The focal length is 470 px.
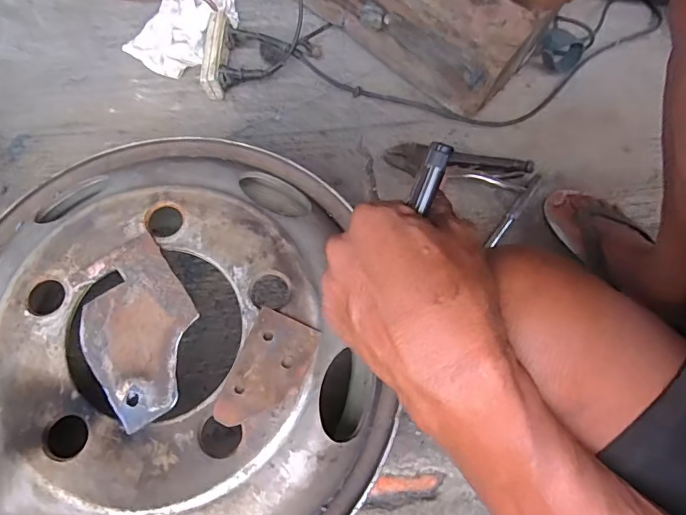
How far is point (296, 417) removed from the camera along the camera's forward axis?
1.219 feet

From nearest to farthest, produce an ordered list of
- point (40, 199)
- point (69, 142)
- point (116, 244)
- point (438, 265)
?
point (438, 265)
point (116, 244)
point (40, 199)
point (69, 142)

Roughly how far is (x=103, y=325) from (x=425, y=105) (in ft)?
1.918

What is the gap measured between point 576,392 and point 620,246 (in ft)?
1.535

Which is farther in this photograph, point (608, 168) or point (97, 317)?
point (608, 168)

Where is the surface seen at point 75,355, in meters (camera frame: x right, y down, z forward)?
(-0.225, 0.082, 0.374)

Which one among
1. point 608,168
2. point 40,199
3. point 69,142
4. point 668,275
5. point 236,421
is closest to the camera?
point 236,421

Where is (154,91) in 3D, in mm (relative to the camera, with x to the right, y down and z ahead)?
(-306, -268, 732)

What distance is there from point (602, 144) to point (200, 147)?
2.088ft

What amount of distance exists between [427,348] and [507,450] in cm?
5.6

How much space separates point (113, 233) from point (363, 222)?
11.22 inches

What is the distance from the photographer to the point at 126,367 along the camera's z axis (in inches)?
14.54

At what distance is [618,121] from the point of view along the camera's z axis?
792 mm

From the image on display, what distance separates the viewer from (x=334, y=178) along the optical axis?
70.3cm

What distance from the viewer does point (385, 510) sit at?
0.537 metres

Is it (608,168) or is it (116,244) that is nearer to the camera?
(116,244)

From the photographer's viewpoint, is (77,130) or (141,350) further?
(77,130)

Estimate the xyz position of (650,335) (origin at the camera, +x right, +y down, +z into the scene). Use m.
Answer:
(0.161, 0.041, 0.263)

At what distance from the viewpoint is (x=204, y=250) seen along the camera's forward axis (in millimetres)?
416

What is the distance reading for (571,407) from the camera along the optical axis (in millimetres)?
241

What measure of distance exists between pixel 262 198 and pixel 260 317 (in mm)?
175

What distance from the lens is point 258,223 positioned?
0.429m

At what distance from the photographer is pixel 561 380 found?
0.783 ft
